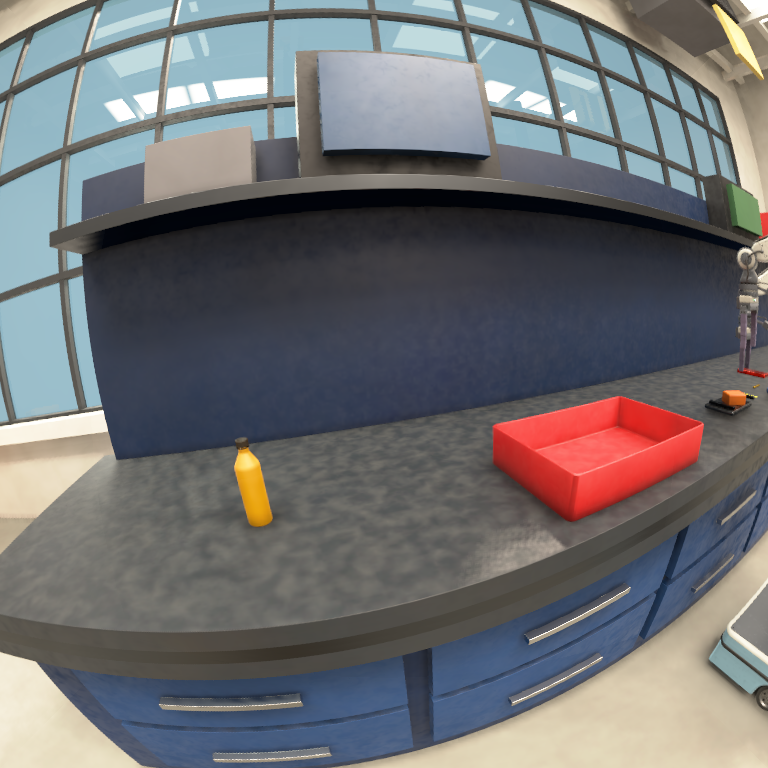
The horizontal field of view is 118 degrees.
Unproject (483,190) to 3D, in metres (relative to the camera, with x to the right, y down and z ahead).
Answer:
(0.324, -0.631, 1.078)

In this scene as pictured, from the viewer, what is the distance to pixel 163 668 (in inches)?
17.31

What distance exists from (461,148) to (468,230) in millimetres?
340

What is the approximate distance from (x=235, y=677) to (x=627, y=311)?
6.699 feet

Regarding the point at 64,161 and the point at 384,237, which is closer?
the point at 384,237

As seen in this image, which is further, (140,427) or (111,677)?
(140,427)

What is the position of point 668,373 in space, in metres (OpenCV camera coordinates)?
(1.568, -0.058, 1.646)

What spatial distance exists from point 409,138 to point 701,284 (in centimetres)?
207.2

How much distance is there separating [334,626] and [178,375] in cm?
102.5

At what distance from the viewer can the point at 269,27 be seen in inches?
71.52

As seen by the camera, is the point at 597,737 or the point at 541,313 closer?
the point at 597,737

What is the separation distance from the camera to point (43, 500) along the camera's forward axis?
6.860ft

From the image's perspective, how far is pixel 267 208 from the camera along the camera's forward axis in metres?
1.058

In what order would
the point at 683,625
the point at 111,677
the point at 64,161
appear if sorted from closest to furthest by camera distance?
the point at 111,677, the point at 683,625, the point at 64,161

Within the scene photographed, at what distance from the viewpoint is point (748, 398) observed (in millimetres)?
1007

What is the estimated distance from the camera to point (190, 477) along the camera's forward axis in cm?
101.6

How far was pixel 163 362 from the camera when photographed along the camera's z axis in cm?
115.5

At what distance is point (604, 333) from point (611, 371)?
20.0 centimetres

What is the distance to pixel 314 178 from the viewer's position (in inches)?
37.75

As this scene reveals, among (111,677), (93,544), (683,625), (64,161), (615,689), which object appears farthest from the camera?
(64,161)

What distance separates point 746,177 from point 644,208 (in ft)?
19.086

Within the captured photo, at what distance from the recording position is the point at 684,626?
3.144 ft

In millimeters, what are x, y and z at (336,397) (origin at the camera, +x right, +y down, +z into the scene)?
(-169, 48, 1324)
